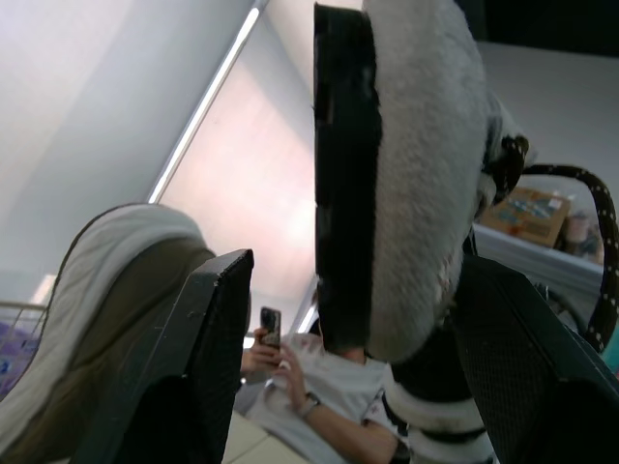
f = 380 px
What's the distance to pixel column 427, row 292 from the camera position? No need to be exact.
I'd estimate 0.07 meters.
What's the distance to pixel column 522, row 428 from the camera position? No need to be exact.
I'd estimate 0.07 meters.
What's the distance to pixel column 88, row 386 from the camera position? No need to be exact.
I'd estimate 0.20 meters.
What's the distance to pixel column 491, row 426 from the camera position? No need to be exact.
I'd estimate 0.08 meters.
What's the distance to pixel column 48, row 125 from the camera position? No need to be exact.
I'd estimate 0.81 meters.
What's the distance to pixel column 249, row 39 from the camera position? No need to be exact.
I'd estimate 1.11 meters.
